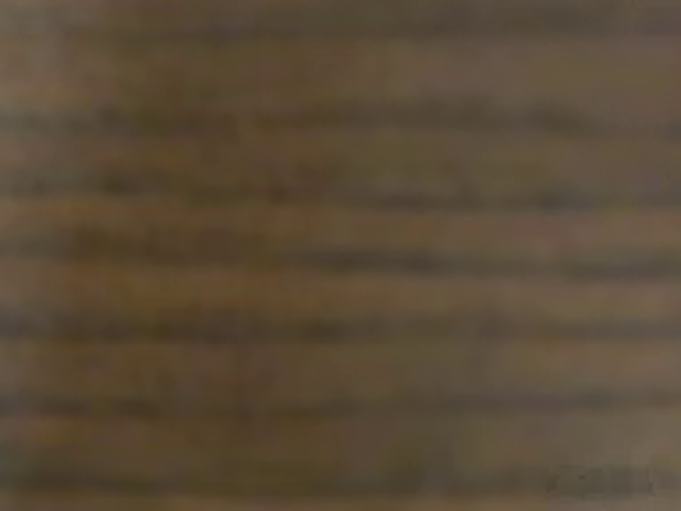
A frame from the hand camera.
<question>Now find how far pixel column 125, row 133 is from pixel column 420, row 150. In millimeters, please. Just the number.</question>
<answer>25</answer>
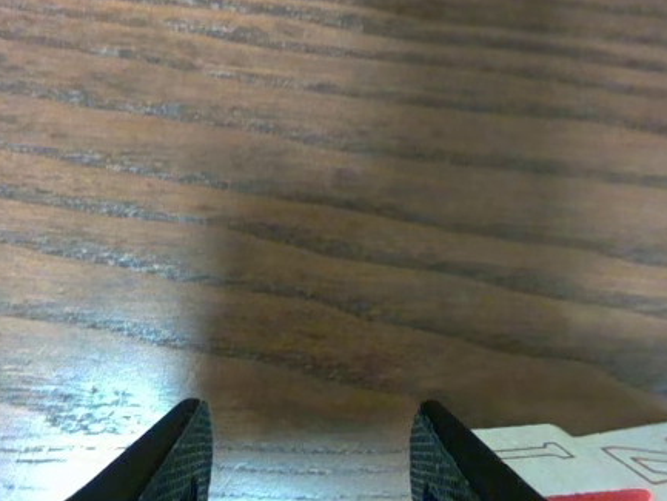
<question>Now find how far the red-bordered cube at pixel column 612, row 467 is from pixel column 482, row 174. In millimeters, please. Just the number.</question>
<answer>62</answer>
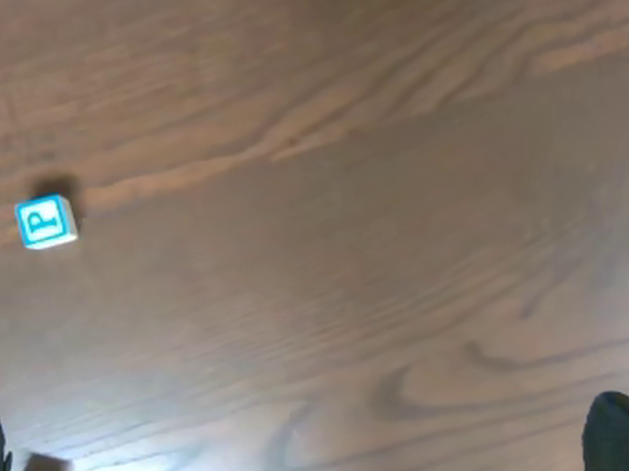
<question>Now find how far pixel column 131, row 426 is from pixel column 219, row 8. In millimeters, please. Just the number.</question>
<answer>320</answer>
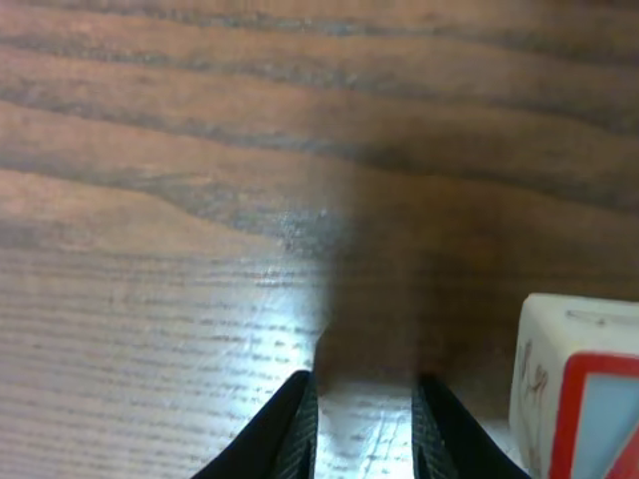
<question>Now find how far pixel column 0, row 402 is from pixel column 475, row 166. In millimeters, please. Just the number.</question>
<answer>138</answer>
